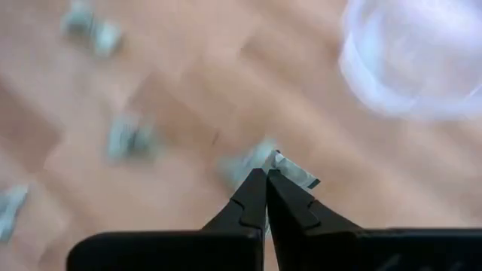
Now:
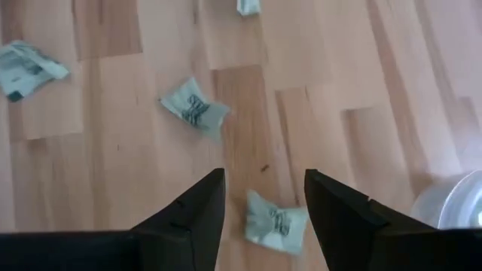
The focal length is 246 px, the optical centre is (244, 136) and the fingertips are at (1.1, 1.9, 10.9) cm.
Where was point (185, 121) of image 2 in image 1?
[131, 150]
